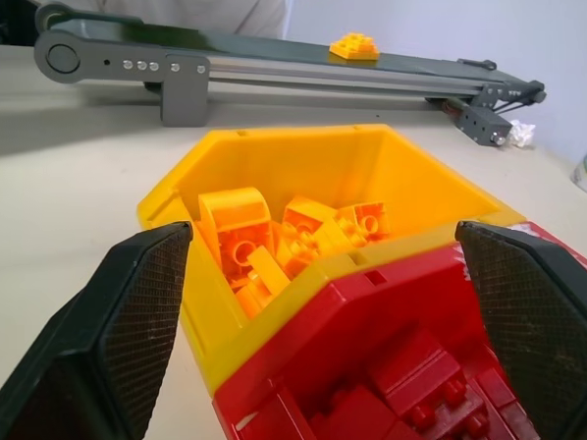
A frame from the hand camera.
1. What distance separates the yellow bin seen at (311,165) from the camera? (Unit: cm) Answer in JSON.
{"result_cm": 25.7}
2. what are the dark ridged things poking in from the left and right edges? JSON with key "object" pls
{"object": "gripper fingers"}
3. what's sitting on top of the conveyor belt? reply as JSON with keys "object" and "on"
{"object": "yellow-orange toy brick piece", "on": "conveyor belt"}
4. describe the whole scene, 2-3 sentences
A gripper's two dark fingers are over a yellow bin and a red bin, each holding toy bricks of its own colour. Behind them on a pale table is a small grey-framed conveyor with a dark belt and a yellow-orange brick piece on it. Part of a person in light clothing is visible at the back.
